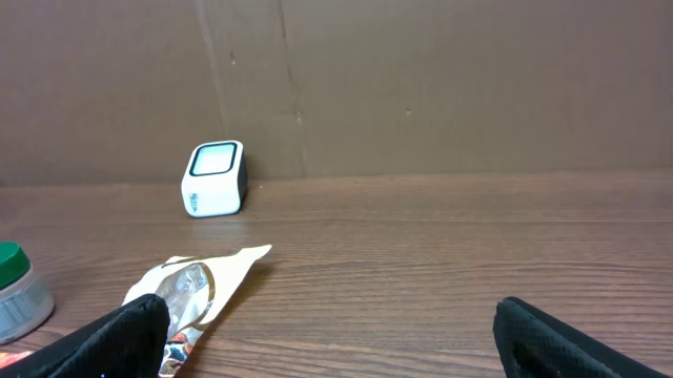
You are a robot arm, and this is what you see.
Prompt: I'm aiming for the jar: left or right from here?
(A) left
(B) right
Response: A

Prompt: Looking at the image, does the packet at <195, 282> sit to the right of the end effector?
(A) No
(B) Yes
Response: A

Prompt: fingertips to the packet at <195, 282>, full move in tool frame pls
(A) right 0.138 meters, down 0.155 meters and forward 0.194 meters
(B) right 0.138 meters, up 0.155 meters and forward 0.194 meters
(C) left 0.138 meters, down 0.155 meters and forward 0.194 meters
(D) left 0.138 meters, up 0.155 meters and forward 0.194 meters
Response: C

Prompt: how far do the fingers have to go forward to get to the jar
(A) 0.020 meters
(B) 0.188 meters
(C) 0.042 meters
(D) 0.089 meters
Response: B

